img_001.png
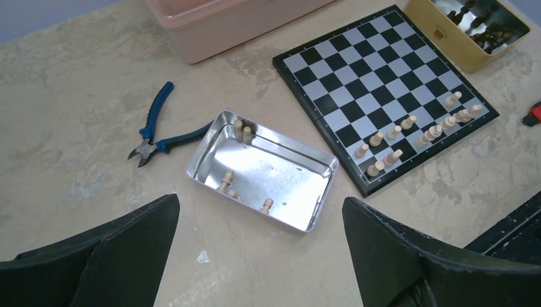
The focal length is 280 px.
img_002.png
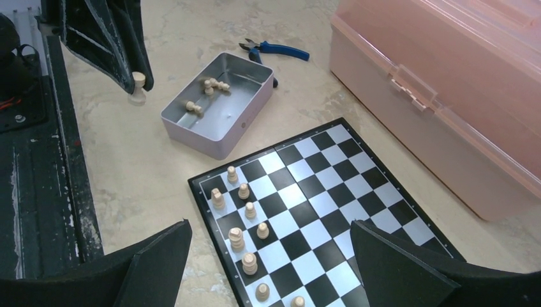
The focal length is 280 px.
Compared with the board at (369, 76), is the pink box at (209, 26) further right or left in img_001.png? left
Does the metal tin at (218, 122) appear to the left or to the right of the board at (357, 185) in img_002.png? left
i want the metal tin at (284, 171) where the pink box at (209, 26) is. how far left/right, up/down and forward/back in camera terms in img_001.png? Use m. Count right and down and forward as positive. -0.117, -0.225, -0.005
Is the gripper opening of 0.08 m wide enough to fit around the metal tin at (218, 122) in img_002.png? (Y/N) N.
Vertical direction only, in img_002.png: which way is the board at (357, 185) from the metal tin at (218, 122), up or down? down
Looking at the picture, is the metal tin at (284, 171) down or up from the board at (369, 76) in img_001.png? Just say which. down
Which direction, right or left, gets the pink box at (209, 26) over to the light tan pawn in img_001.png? right
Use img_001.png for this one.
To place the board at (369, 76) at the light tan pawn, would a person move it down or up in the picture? down
